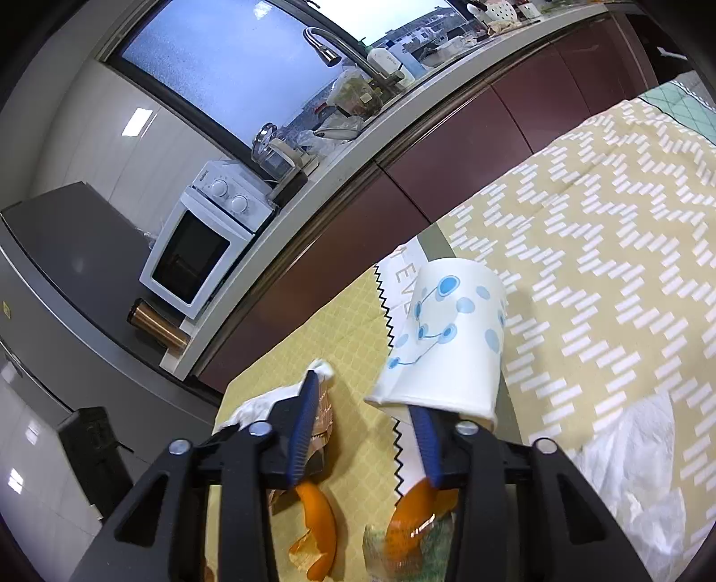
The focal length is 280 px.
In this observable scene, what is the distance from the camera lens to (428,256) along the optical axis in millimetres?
226

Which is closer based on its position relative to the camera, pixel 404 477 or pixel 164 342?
pixel 404 477

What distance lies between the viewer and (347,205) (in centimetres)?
52.2

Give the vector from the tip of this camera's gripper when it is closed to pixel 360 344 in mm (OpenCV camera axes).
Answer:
(-1, -7, 106)

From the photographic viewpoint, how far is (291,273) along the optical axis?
575mm

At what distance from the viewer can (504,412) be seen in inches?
4.63

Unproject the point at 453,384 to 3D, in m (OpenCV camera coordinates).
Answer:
(0.035, 0.028, 0.096)

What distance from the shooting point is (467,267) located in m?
0.124

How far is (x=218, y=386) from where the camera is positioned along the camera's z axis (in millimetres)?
708

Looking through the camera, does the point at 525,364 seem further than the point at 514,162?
No

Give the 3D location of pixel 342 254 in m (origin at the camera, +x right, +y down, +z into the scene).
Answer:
(-0.037, -0.116, 0.572)

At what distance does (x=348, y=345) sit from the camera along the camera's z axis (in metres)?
0.245

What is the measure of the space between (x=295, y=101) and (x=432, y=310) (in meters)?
1.217

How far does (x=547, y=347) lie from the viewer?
11.8cm

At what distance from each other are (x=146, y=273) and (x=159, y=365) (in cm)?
30.0

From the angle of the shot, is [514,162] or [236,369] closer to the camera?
[514,162]

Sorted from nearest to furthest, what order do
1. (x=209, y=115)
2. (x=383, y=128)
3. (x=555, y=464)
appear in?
(x=555, y=464), (x=383, y=128), (x=209, y=115)

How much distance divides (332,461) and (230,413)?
0.260 meters

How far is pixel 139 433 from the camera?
2.083 feet

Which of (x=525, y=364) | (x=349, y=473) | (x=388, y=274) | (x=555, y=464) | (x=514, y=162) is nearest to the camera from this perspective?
(x=555, y=464)

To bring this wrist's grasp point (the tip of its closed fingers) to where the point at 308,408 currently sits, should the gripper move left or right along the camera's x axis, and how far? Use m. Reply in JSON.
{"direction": "left", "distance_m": 0.020}

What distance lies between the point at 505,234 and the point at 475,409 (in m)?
0.143

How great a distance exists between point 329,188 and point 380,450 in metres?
0.472

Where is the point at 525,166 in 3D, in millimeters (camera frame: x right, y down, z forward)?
(140, -120, 177)

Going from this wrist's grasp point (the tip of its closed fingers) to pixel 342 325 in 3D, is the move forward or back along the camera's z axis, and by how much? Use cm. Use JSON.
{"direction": "forward", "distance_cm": 13.4}

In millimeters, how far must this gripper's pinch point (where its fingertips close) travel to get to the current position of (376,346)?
93

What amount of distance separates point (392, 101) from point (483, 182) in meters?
0.536
